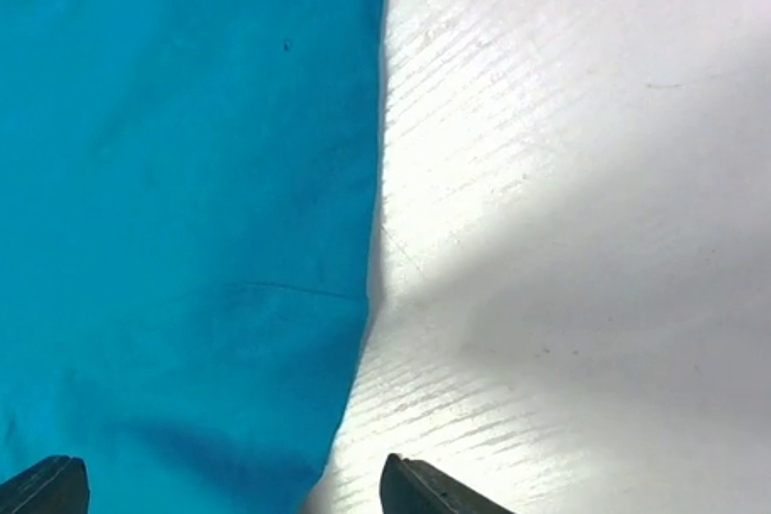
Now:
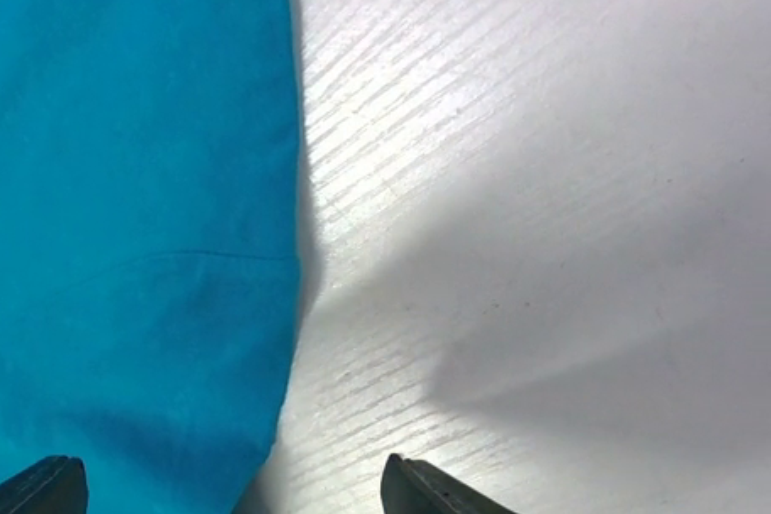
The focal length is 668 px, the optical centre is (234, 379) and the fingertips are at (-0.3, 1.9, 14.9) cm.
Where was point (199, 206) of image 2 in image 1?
[278, 244]
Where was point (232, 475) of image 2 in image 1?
[287, 492]
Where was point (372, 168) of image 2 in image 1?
[442, 221]
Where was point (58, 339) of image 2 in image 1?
[128, 355]
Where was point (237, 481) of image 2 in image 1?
[292, 497]
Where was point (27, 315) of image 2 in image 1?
[101, 332]
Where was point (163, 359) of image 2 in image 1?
[228, 380]
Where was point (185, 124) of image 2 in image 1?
[272, 171]
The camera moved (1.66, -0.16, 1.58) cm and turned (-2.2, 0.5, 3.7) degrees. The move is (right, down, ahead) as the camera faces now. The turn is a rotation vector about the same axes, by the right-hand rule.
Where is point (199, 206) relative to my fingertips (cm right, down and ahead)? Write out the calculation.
In image 1: (278, 244)
Lens distortion: small
Without the rotation = (278, 244) rotated by (2.2, -0.5, -3.7) degrees = (263, 215)
Shift in x = 263 - 199 = 64 px
Pixels from centre = 263 - 234 = 29 px
Depth = (focal length × move right - pixels from centre × move ahead) / shift = (668 × 1.66 - 29 × 1.58) / 64 = (1108.88 - 45.82) / 64 = 1063.06 / 64 = 16.6 cm
Right of the camera = (x - centre x) × depth / focal length = (199 - 234) × 16.6 / 668 = -0.9 cm
Down from the camera = (y - centre y) × depth / focal length = (206 - 379) × 16.6 / 668 = -4.3 cm
From the fingertips = (right, down, depth) - fingertips = (-0.9, -4.3, 16.6) - (-0.3, 1.9, 14.9) = (-0.6, -6.2, 1.7) cm
If I closed now, would that point be between the fingertips? no
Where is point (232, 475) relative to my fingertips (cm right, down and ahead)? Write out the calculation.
In image 1: (287, 492)
Lens distortion: small
Without the rotation = (287, 492) rotated by (2.2, -0.5, -3.7) degrees = (287, 462)
Shift in x = 287 - 232 = 55 px
Pixels from centre = 287 - 234 = 53 px
Depth = (focal length × move right - pixels from centre × move ahead) / shift = (668 × 1.66 - 53 × 1.58) / 55 = (1108.88 - 83.74) / 55 = 1025.14 / 55 = 18.6 cm
Right of the camera = (x - centre x) × depth / focal length = (232 - 234) × 18.6 / 668 = -0.1 cm
Down from the camera = (y - centre y) × depth / focal length = (475 - 379) × 18.6 / 668 = 2.7 cm
From the fingertips = (right, down, depth) - fingertips = (-0.1, 2.7, 18.6) - (-0.3, 1.9, 14.9) = (0.2, 0.8, 3.7) cm
If I closed now, would that point be between the fingertips? no
